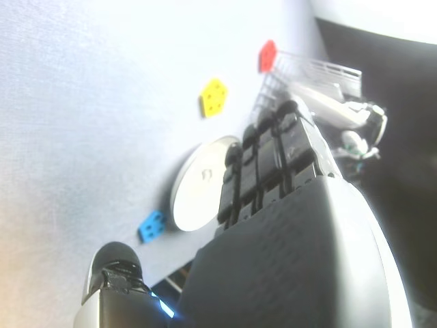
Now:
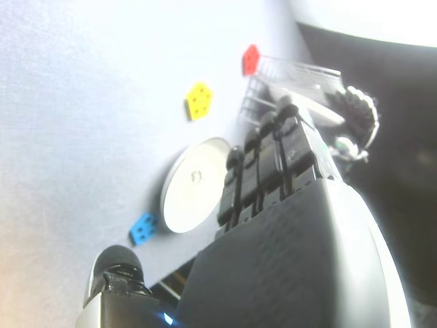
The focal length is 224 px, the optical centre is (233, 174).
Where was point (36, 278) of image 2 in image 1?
[44, 274]
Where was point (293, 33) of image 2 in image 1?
[311, 29]
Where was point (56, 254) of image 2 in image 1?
[64, 251]
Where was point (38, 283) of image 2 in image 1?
[46, 279]
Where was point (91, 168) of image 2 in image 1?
[102, 165]
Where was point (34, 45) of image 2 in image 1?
[49, 36]
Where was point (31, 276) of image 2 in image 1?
[39, 272]
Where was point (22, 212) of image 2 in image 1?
[31, 209]
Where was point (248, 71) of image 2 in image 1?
[264, 67]
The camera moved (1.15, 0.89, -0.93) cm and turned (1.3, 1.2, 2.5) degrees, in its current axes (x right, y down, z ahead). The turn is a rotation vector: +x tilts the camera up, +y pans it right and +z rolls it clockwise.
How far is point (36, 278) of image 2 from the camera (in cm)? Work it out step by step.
Match in image 1: (44, 274)
Lens distortion: small
Without the rotation = (44, 274) rotated by (-1.3, -1.2, -2.5) degrees = (38, 291)
Shift in y = 291 - 278 = 13 px
Pixels from centre = 291 - 174 = 117 px
Depth = (focal length * move down - pixels from centre * move ahead) / shift = (224 * 0.89 - 117 * (-0.93)) / 13 = (199.36 - (-108.81)) / 13 = 308.17 / 13 = 23.7 cm
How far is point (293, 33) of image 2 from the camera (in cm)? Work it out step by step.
Match in image 1: (311, 29)
Lens distortion: small
Without the rotation = (311, 29) rotated by (-1.3, -1.2, -2.5) degrees = (299, 34)
Shift in x = 299 - 293 = 6 px, too small to triangulate
Estimated depth: about 54.4 cm
